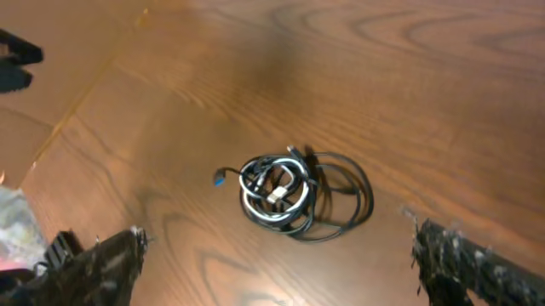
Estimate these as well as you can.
viewer distance to pixel (x=398, y=152): 36 centimeters.
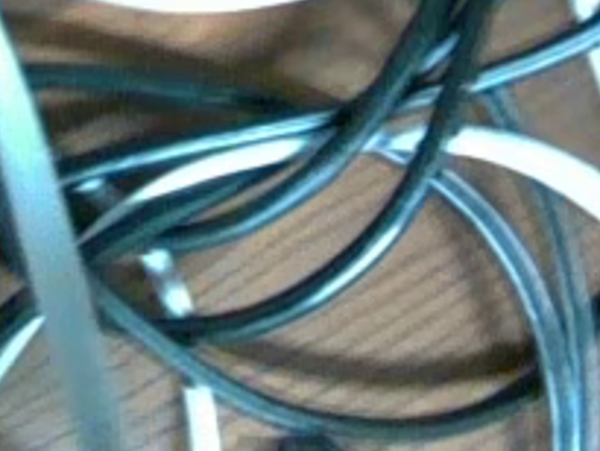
viewer distance to pixel (x=156, y=60): 16 centimeters.
